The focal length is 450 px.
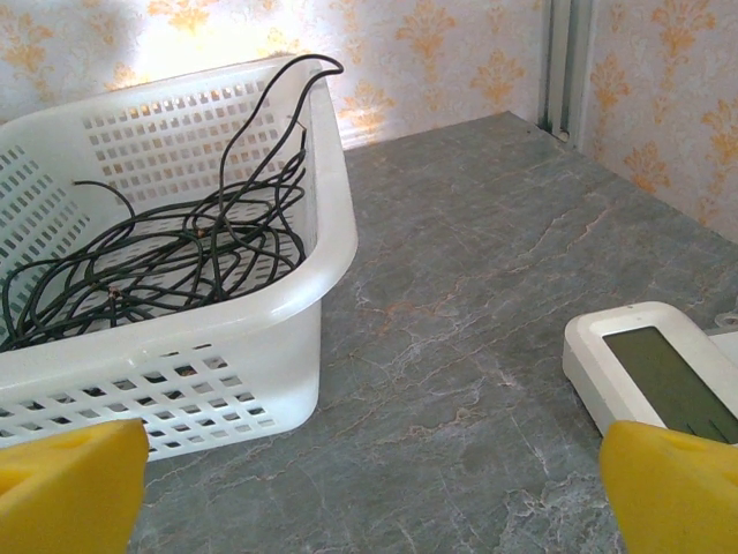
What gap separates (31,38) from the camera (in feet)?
1.246

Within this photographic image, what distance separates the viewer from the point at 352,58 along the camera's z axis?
44.0cm

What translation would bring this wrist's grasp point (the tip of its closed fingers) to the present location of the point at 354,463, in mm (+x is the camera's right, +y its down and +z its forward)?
(-9, 47, 101)

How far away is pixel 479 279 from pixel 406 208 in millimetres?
108

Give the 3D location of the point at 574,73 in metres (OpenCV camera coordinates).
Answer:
(0.205, -0.204, 0.456)

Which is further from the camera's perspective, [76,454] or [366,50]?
[366,50]

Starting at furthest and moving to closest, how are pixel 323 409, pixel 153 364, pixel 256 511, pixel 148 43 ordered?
pixel 148 43 → pixel 323 409 → pixel 256 511 → pixel 153 364

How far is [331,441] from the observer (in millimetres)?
205

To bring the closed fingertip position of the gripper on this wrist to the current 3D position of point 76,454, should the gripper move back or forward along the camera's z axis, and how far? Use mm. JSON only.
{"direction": "back", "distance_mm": 19}

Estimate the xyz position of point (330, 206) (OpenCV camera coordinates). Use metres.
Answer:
(-0.015, -0.023, 0.156)

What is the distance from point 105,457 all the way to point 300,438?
0.451 ft

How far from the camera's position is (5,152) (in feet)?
1.115

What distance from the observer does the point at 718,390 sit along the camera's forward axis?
0.167 metres

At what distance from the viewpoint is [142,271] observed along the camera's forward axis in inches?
13.19

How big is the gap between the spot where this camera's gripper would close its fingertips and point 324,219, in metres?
0.079

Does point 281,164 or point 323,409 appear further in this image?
point 281,164

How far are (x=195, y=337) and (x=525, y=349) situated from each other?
0.168 m

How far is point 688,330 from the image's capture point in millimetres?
190

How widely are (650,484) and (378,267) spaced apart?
0.768 feet

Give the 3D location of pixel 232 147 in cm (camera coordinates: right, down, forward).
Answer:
(-12.9, -11.5, 40.9)

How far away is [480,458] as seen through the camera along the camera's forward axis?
187 mm

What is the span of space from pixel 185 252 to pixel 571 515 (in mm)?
301

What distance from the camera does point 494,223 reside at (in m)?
0.325

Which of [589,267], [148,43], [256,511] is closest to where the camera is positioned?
[256,511]

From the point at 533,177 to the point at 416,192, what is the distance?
9.6cm

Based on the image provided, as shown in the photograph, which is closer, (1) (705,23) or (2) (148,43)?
(1) (705,23)

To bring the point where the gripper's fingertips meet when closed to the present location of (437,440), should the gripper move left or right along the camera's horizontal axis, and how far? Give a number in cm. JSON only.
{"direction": "right", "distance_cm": 2.8}
